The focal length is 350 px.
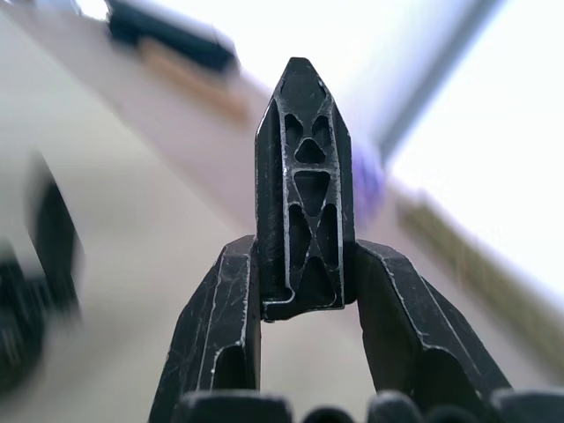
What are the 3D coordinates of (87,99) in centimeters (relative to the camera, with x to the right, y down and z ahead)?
(-23.2, -13.3, 40.6)

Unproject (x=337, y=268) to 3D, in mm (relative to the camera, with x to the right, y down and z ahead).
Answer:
(13, 14, 87)

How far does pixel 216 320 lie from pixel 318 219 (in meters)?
0.037

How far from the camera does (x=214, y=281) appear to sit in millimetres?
70

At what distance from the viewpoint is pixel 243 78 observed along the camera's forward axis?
0.697m

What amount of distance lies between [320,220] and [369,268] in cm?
1.7

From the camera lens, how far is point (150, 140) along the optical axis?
397 mm

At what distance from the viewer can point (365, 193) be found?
45.8 cm

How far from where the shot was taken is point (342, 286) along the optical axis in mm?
86

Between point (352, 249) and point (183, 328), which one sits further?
point (352, 249)

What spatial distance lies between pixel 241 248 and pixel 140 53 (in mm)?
577

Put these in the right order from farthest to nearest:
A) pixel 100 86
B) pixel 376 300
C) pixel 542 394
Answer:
pixel 100 86 > pixel 376 300 > pixel 542 394

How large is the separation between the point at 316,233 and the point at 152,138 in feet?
1.190

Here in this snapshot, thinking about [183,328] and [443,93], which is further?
[443,93]

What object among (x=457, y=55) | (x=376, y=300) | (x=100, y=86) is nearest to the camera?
(x=376, y=300)

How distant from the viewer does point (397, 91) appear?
0.832 meters

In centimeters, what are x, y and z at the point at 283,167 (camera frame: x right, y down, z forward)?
(0.0, -1.1, 8.8)

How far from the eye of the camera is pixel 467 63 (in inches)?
29.85

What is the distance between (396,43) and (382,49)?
0.111 feet

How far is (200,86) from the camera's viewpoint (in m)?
0.534

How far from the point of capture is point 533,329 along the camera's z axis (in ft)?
1.347

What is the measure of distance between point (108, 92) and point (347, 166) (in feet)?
1.454
